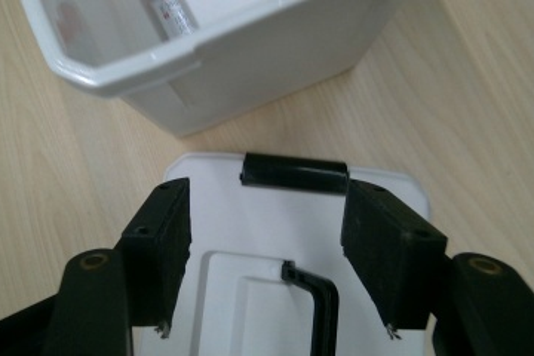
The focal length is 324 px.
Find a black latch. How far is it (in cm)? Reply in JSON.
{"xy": [296, 172], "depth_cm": 20.7}
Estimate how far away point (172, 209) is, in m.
0.084
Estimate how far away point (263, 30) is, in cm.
12.6
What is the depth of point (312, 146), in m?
0.240
